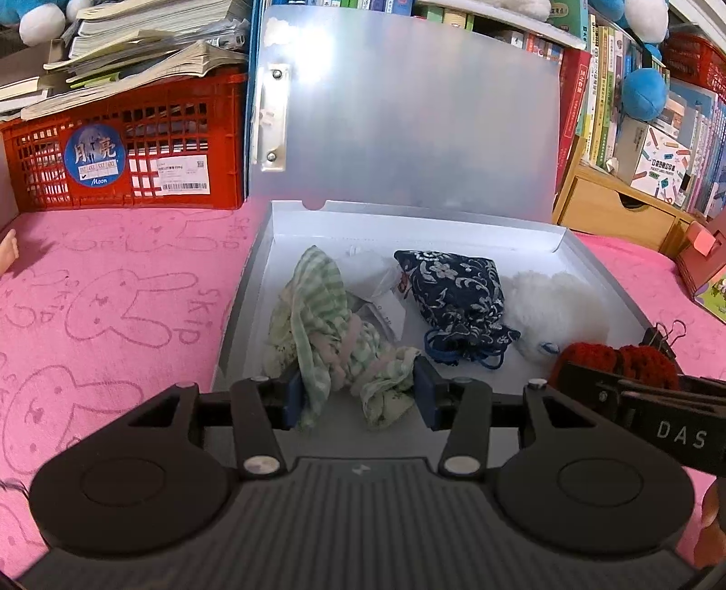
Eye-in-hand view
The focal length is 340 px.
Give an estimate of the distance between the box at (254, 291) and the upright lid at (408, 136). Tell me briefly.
About 0.202 m, straight-line.
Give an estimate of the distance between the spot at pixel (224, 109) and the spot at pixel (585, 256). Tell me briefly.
About 0.372 m, straight-line.
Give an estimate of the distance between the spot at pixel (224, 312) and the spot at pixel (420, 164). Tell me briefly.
About 0.221 m, straight-line.
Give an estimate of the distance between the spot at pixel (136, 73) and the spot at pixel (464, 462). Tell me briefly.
About 0.341 m, straight-line.
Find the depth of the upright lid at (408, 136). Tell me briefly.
Close to 0.297 m.
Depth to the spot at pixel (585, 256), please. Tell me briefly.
Around 0.282 m.
